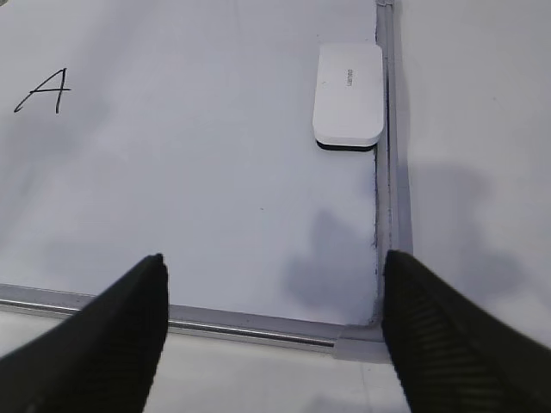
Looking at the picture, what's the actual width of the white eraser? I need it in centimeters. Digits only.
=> 6.3
